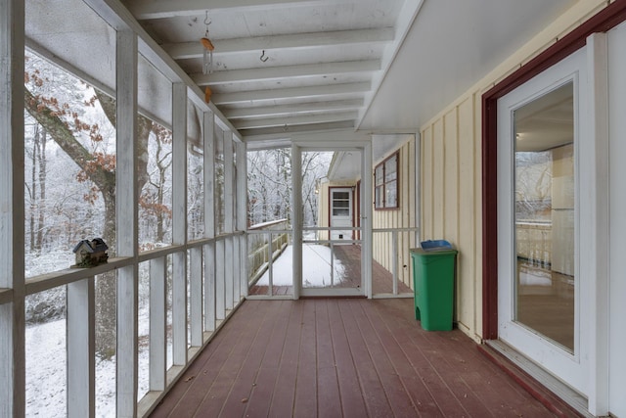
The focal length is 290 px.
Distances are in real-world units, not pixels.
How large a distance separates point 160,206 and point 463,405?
227 cm

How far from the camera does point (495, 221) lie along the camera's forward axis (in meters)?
2.41

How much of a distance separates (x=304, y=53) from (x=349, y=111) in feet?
4.41

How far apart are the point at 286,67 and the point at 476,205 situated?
2031 millimetres

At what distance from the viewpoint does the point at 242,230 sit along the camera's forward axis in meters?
3.82

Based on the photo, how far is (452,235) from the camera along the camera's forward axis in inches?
120

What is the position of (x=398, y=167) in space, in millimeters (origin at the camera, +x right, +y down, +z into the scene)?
(1341, -644, 4617)

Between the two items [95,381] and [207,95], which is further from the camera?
[207,95]

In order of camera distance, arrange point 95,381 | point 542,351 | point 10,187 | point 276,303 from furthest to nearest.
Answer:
point 276,303 → point 542,351 → point 95,381 → point 10,187

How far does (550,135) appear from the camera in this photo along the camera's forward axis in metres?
1.97

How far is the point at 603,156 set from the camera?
1.50 m

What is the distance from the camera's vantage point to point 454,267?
2.90m

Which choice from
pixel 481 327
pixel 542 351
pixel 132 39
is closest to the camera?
pixel 132 39

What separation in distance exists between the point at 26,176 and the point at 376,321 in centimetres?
292

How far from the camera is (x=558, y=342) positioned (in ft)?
6.05

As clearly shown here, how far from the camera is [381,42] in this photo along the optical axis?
2062 mm

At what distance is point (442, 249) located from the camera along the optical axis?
9.50 ft

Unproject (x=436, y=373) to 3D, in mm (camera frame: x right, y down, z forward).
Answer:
(878, 1166, 2092)

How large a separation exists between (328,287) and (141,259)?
2675 mm

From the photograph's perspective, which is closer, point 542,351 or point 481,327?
point 542,351

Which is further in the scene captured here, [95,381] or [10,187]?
[95,381]

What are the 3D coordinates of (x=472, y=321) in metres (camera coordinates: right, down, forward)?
(1.44, 1.01, 2.65)

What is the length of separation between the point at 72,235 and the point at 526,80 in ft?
9.30
